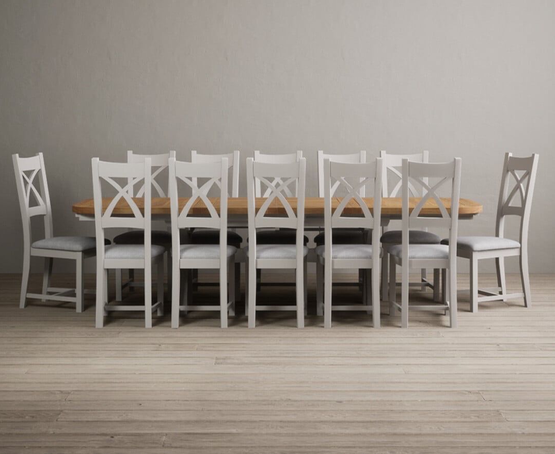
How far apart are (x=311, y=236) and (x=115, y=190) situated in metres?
2.06

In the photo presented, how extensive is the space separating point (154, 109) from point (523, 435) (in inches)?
184

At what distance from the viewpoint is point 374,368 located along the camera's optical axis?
334 cm

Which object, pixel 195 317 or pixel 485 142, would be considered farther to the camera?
pixel 485 142

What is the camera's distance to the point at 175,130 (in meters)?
6.11

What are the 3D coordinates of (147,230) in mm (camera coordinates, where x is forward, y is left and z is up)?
(4082, 855, -26)

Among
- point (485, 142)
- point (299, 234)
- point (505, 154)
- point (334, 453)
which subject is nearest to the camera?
point (334, 453)

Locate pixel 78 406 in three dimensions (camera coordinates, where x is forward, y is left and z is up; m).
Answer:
(2.80, 0.90, -0.81)

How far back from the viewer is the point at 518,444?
241 cm

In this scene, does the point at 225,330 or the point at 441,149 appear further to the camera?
the point at 441,149

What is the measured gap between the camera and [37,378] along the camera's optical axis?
10.4 ft

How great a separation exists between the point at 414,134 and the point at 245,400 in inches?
156

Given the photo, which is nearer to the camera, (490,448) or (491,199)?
(490,448)

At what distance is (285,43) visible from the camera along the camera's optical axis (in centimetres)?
603

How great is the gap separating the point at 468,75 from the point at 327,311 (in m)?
3.17

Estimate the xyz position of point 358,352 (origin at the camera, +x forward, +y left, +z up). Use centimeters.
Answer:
(363, -47, -74)

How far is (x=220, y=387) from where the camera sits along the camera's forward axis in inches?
120

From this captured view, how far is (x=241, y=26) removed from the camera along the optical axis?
6.00 metres

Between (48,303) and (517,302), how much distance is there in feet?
12.1

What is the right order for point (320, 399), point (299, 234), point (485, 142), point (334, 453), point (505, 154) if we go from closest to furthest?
point (334, 453) < point (320, 399) < point (299, 234) < point (505, 154) < point (485, 142)

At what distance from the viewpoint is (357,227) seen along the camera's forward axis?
403 cm

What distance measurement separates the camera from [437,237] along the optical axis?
16.1 feet

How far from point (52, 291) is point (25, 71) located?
2.35 metres
